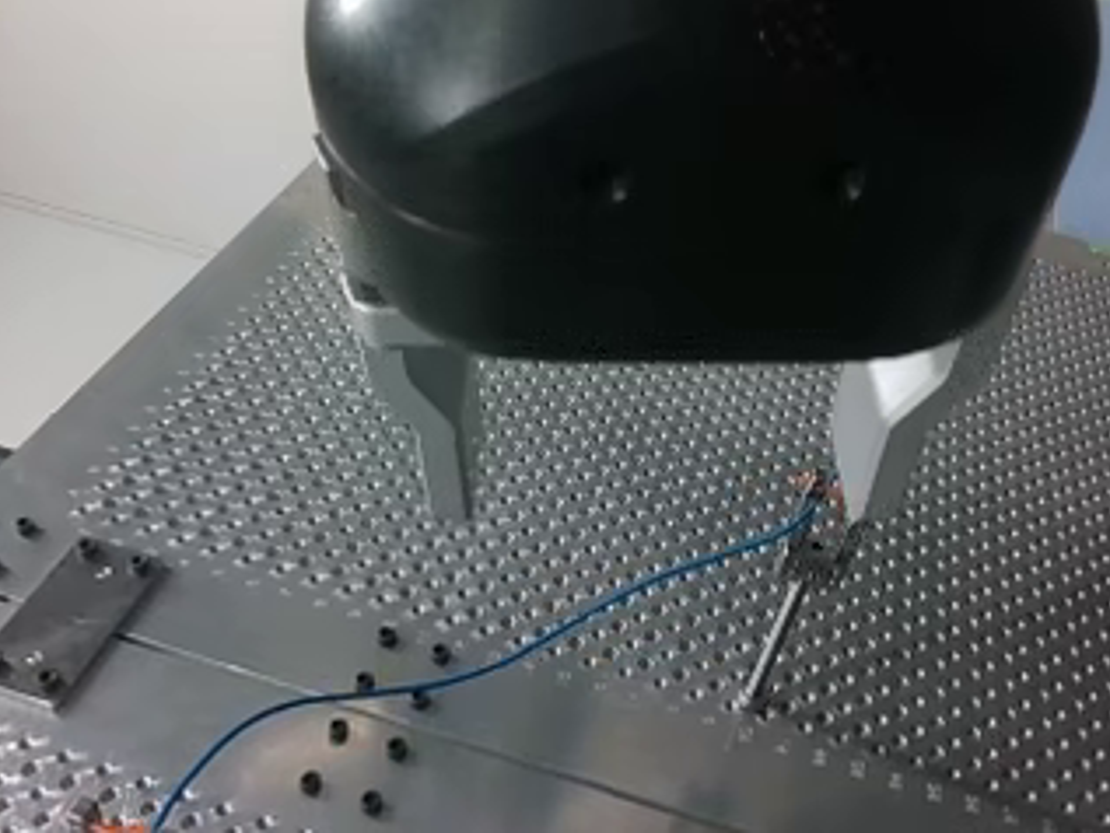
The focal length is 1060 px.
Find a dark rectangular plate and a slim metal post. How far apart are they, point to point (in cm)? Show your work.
Dark rectangular plate: pixel (64, 614), depth ≈ 55.2 cm
Slim metal post: pixel (782, 624), depth ≈ 52.3 cm
Difference in the image plane ≈ 36.6 cm
Depth difference = 55.2 − 52.3 = 2.9 cm
Straight-line distance = √(difference in the image plane² + depth difference²) = √(36.6² + 2.9²) = 36.7 cm
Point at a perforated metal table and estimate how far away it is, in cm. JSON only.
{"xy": [1059, 572], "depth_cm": 68.6}
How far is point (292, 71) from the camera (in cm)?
166.7
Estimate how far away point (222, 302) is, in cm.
76.9
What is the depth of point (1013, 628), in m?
0.644
